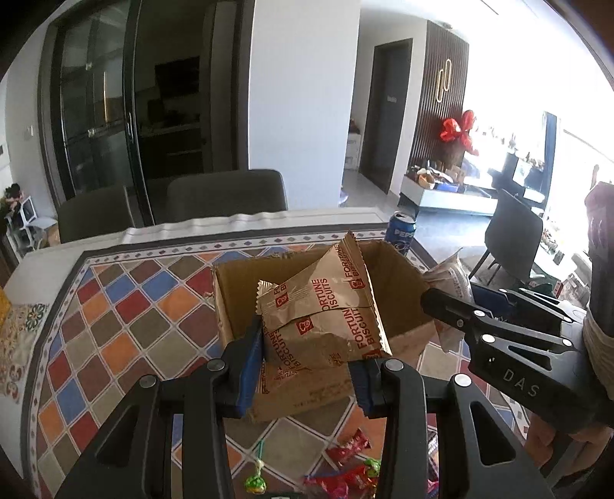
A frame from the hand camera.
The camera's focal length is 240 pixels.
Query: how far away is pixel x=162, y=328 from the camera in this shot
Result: approximately 34.2 centimeters
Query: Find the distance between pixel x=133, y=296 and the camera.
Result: approximately 38.6 centimeters
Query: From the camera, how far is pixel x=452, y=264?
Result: approximately 13.9 centimeters
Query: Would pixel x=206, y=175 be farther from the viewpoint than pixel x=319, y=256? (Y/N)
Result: Y
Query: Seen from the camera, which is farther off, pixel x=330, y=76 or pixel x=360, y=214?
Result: pixel x=330, y=76
